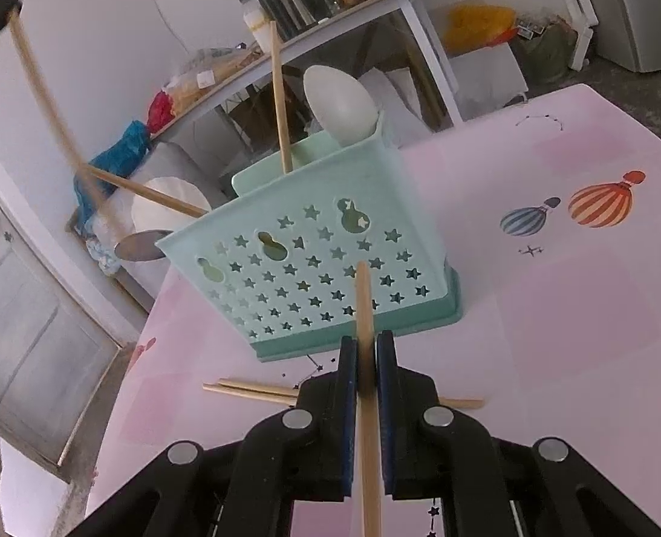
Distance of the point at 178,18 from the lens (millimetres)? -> 2065 mm.
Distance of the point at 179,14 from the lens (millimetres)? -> 2041 mm.
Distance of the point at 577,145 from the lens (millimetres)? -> 320 mm.
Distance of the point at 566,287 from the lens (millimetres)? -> 215 mm.
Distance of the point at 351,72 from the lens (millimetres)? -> 1824 mm.
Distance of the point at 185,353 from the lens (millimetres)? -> 407 mm.
